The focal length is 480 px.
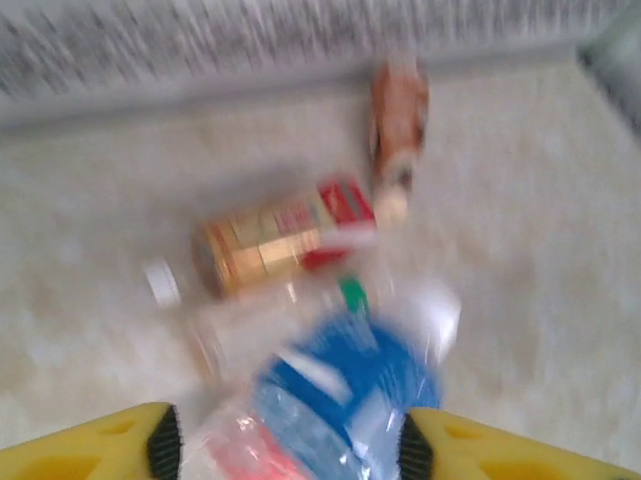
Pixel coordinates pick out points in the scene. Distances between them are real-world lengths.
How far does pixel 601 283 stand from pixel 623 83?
36.6cm

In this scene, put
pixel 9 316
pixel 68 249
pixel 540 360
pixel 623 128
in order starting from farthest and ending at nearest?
pixel 623 128, pixel 540 360, pixel 68 249, pixel 9 316

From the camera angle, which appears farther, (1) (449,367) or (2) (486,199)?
(2) (486,199)

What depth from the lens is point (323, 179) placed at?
0.47m

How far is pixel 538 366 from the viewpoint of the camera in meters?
0.45

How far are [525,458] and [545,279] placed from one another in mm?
470

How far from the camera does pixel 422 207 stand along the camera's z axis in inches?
19.42

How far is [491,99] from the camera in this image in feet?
1.99

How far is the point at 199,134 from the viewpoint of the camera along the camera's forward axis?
0.45m

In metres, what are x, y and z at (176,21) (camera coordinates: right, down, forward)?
(-0.119, -0.179, 0.389)

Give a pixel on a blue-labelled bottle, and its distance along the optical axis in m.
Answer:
[349,391], 0.163 m

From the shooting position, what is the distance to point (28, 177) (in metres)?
0.38

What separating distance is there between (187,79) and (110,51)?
3.13 inches

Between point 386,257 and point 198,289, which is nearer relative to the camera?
point 198,289

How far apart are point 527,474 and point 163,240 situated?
1.189ft

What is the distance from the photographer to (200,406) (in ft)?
1.13

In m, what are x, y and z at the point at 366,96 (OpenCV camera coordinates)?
(0.050, -0.159, 0.542)

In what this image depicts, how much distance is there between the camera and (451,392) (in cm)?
41.0
